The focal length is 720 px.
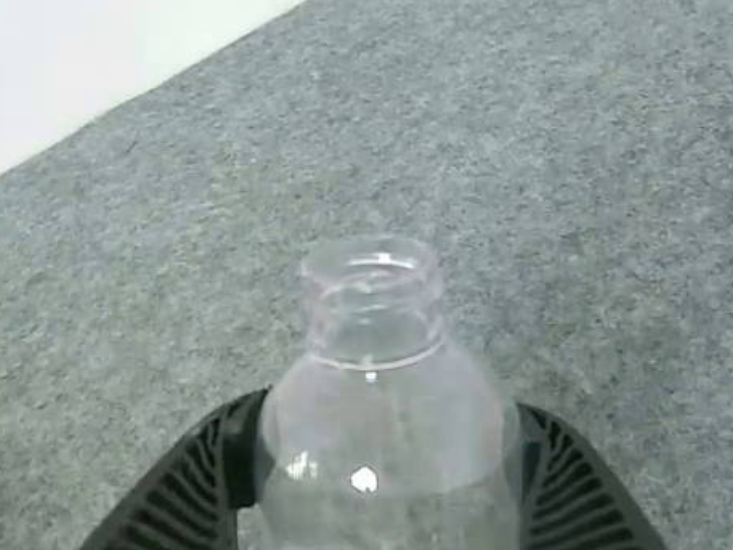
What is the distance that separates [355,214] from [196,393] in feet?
0.341

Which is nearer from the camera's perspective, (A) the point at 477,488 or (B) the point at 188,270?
(A) the point at 477,488

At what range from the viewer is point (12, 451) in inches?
12.44

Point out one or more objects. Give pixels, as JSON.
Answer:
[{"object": "clear plastic bottle", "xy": [368, 504]}]

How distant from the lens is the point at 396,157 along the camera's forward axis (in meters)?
0.340

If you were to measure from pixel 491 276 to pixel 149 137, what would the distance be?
0.709 ft

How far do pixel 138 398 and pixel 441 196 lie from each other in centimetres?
15.7

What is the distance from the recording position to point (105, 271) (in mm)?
357

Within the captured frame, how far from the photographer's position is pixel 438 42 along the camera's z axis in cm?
37.7

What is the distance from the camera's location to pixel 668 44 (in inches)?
13.06

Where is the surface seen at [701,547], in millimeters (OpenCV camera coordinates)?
(100, 81, 209)

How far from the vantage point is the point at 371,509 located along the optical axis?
11.2 cm

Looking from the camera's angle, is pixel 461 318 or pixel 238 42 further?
pixel 238 42

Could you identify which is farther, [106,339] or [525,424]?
[106,339]

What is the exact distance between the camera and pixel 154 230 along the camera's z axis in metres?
0.362

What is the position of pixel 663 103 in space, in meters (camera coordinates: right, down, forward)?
(0.129, -0.075, 0.311)

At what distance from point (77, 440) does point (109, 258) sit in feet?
0.304

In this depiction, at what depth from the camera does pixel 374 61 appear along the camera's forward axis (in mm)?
383
